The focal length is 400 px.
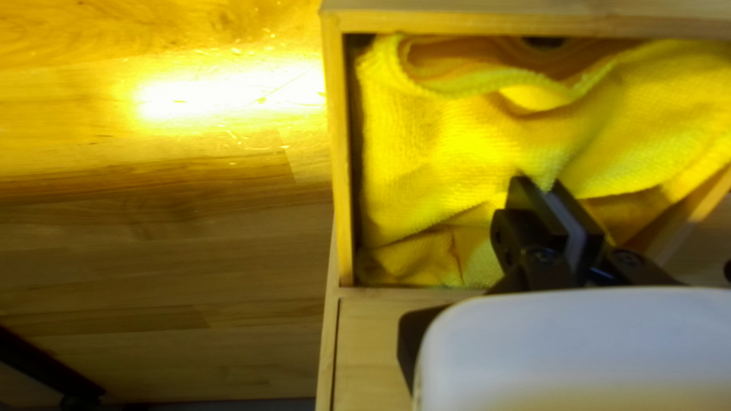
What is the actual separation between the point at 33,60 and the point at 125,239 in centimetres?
14.3

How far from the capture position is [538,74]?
12.5 cm

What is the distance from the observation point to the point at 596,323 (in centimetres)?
7.1

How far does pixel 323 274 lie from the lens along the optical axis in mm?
335

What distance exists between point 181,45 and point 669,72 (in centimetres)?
20.2

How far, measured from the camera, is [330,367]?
0.177m

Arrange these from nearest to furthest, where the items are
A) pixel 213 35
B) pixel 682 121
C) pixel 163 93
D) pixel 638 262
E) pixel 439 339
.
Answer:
pixel 439 339 → pixel 638 262 → pixel 682 121 → pixel 213 35 → pixel 163 93

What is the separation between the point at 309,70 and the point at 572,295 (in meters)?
0.169

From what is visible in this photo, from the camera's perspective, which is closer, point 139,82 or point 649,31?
point 649,31

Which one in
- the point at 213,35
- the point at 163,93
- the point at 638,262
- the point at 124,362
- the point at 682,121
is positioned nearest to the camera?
the point at 638,262

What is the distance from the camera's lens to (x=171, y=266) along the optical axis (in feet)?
1.080

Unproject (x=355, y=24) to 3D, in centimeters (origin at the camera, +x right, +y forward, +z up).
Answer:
(-0.3, 10.9, 5.0)

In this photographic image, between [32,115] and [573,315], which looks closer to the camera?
[573,315]

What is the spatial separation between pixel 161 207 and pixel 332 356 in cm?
17.5

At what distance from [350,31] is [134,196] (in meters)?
0.225

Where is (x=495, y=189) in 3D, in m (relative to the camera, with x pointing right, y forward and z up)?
(0.050, 0.155, 0.008)

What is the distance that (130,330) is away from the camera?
40.9 cm

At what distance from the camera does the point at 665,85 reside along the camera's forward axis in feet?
0.430

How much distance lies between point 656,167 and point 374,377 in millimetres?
138

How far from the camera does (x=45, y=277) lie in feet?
1.123

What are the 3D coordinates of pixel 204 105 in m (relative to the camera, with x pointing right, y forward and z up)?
(-0.088, 0.220, 0.057)

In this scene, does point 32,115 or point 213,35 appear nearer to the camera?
point 213,35

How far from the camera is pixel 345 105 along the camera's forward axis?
0.420ft
